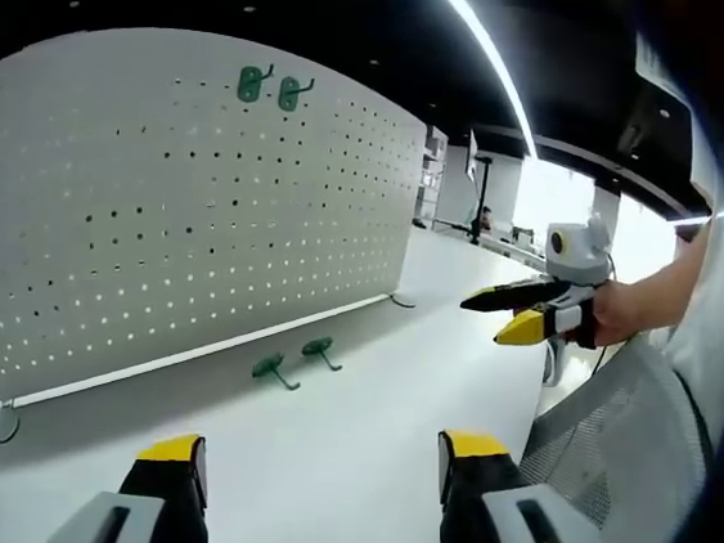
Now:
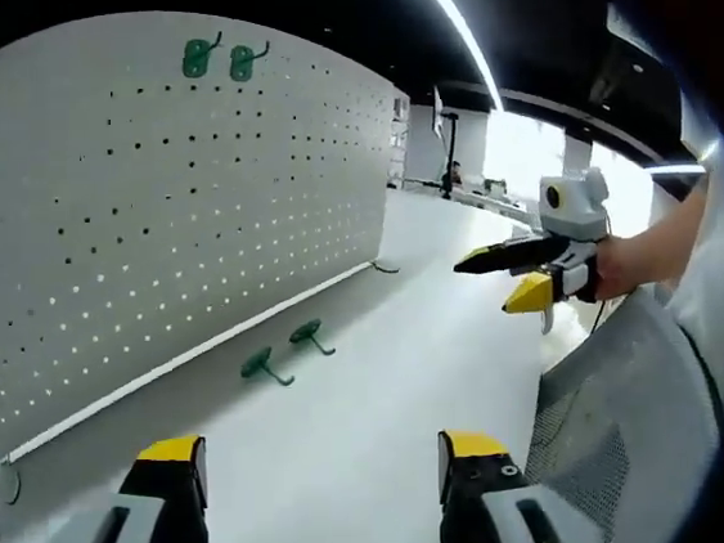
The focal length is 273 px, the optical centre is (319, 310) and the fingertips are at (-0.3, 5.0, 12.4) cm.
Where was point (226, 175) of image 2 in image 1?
[266, 194]
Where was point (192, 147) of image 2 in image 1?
[238, 164]
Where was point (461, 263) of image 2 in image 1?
[467, 299]
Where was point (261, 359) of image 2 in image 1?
[273, 363]
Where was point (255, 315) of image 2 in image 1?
[273, 325]
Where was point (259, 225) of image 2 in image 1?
[289, 244]
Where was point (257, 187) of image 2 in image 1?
[292, 209]
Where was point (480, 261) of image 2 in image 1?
[485, 300]
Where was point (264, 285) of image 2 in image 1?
[286, 299]
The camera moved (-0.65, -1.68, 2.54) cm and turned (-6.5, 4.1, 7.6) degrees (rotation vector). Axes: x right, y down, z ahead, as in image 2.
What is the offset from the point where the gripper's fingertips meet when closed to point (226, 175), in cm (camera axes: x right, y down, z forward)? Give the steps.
Same point in image 1: (266, 194)
Lens distortion: too large to triangulate
Estimated depth ≈ 23.7 cm
Right of the camera ≈ -9.2 cm
Down from the camera ≈ -13.5 cm
Offset = (right, down, depth) − fingertips = (-9.2, -13.5, 23.7) − (-0.3, 5.0, 12.4) = (-8.9, -18.5, 11.3) cm
If I closed now, would that point be between the fingertips? no
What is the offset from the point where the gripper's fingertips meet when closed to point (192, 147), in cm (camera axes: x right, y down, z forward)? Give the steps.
Same point in image 1: (238, 164)
Lens distortion: too large to triangulate
Estimated depth ≈ 19.5 cm
Right of the camera ≈ -11.6 cm
Down from the camera ≈ -14.8 cm
Offset = (right, down, depth) − fingertips = (-11.6, -14.8, 19.5) − (-0.3, 5.0, 12.4) = (-11.3, -19.8, 7.1) cm
If I closed now, would that point be between the fingertips? no
